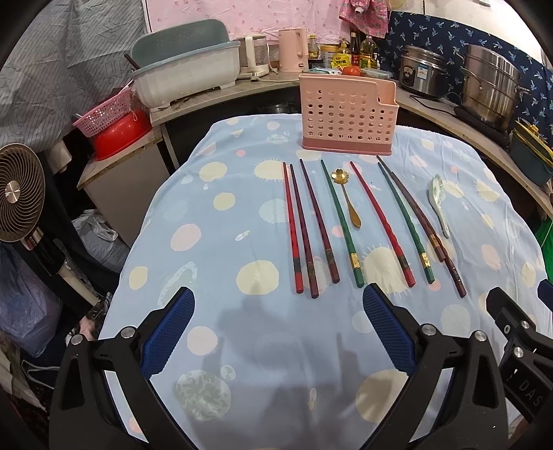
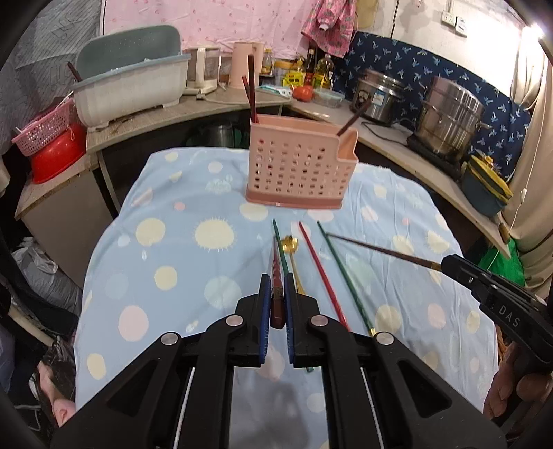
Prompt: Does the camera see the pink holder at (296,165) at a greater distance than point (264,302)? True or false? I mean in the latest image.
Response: true

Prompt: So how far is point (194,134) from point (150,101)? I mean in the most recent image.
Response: ~343 millimetres

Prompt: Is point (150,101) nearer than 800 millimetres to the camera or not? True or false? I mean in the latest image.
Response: true

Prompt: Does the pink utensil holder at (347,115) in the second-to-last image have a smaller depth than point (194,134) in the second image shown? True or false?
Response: true

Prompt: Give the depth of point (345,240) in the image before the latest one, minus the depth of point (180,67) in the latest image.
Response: -238 millimetres

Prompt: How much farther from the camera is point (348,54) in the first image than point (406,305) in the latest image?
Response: 572 millimetres

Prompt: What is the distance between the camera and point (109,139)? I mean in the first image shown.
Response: ~554 millimetres

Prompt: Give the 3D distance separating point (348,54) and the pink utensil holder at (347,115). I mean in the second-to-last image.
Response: ~941 millimetres

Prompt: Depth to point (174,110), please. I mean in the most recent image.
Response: ~552 millimetres

